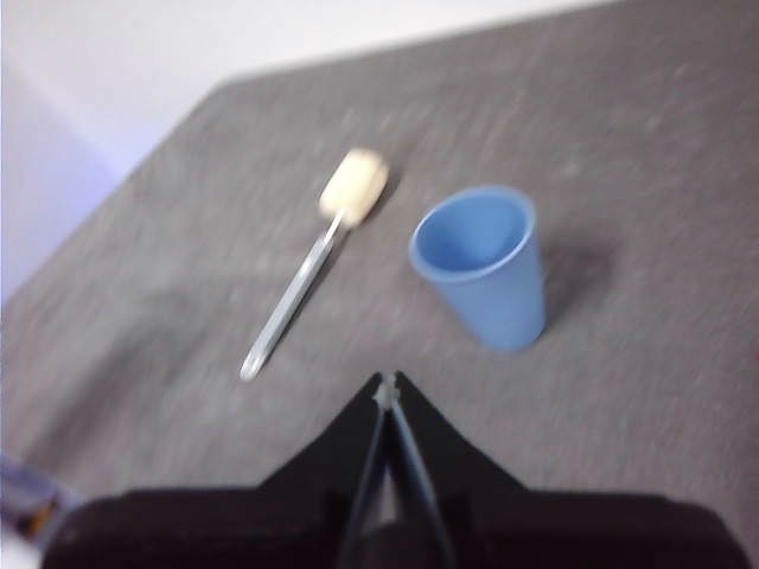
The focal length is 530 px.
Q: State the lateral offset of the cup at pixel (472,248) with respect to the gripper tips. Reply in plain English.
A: In the left-right direction, the cup at pixel (472,248) is displaced from the claw by 64 mm to the right.
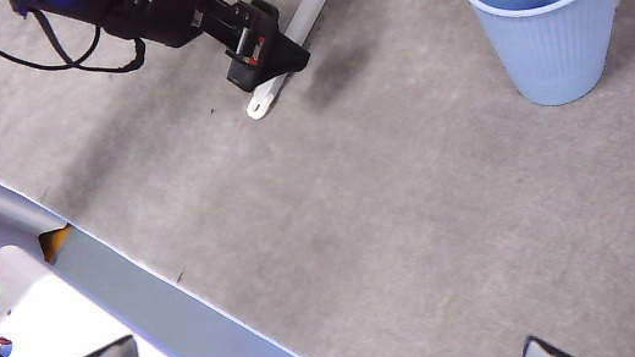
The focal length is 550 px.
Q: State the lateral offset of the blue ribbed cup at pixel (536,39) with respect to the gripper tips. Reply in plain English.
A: In the left-right direction, the blue ribbed cup at pixel (536,39) is displaced from the claw by 109 mm to the right.
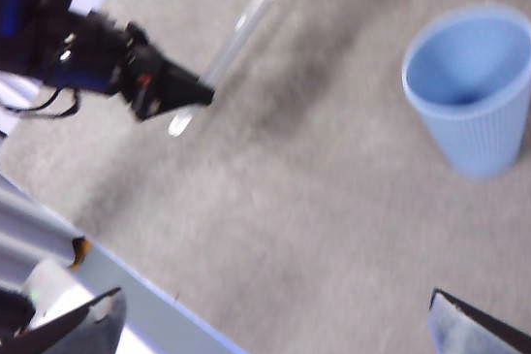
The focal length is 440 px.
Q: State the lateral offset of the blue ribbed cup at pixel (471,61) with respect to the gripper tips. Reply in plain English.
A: In the left-right direction, the blue ribbed cup at pixel (471,61) is displaced from the claw by 145 mm to the right.
